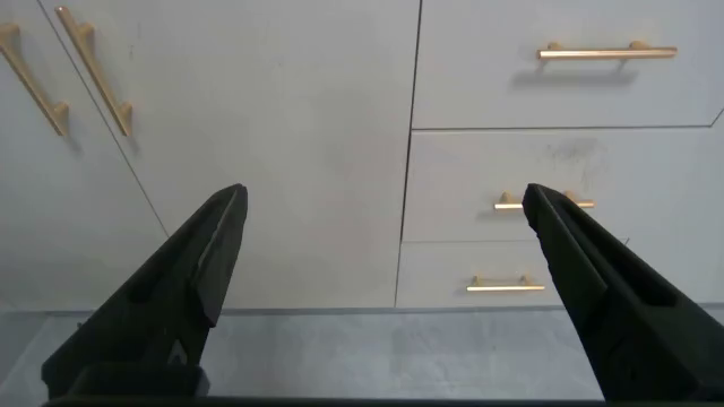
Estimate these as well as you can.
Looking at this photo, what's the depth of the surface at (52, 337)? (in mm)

That's 796 mm.

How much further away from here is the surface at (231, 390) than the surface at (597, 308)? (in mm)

577 mm, approximately.

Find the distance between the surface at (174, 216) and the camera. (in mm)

About 673 mm from the camera.

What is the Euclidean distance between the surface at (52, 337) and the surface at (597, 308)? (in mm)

Around 1041 mm, point to point.

